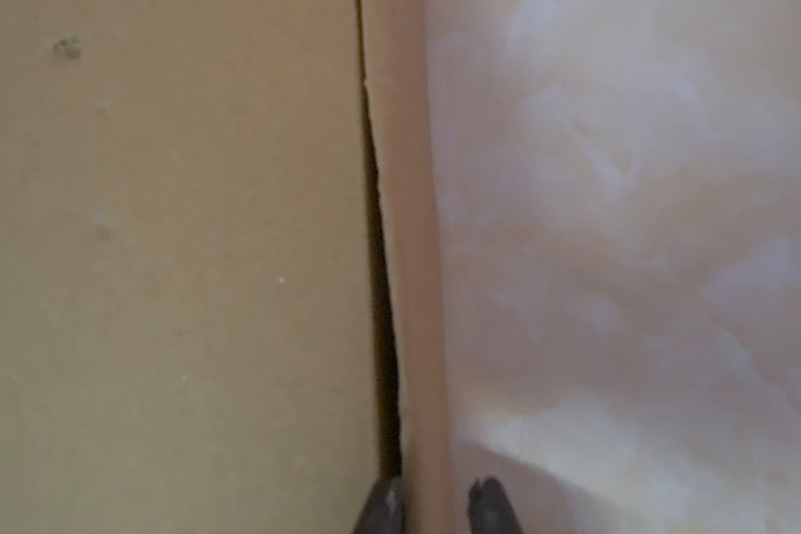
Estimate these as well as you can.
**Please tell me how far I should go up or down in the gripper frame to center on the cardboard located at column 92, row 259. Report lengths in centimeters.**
2.9 centimeters up

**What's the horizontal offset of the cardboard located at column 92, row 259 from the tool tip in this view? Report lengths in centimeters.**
6.7 centimeters to the left

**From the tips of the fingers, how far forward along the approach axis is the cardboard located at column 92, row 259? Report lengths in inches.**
About 1.2 inches

